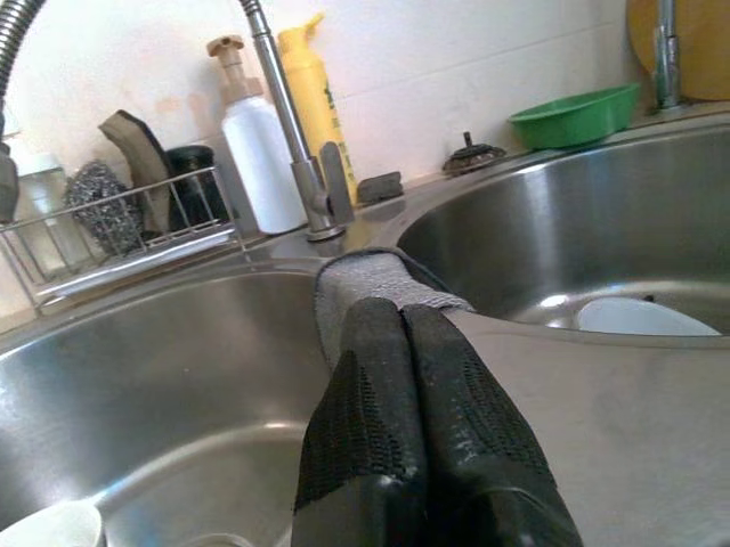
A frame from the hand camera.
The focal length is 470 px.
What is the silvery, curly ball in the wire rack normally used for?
It is a metal scourer, used for scrubbing stuck-on food off pots and pans.

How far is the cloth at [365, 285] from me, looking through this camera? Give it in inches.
11.4 in

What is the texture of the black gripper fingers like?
They have a mesh-like, ridged texture along parts of their surface.

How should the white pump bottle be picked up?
Grip its body and keep it upright.

